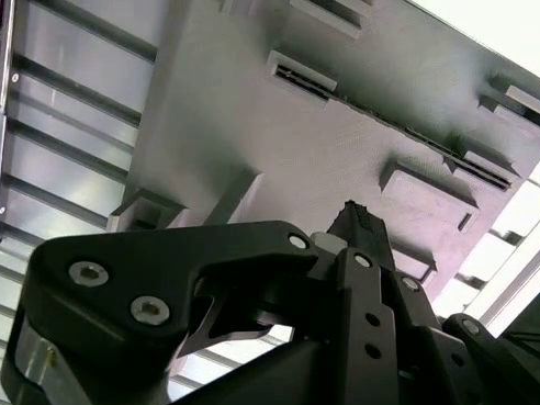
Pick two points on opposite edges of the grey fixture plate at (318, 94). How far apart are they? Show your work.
Actual size ≈ 20.8 cm
Edge pixels: (155, 68), (521, 179)
Size in pixels = sqrt((521 - 155)^2 + (179 - 68)^2) = 382 px
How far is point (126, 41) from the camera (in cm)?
23.7
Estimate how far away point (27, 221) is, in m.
0.299
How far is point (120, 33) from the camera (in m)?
0.235
